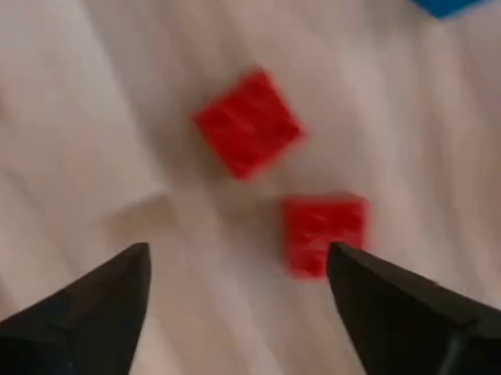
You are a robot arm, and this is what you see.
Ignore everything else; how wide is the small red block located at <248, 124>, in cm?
3.1 centimetres
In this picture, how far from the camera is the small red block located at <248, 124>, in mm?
129 millimetres
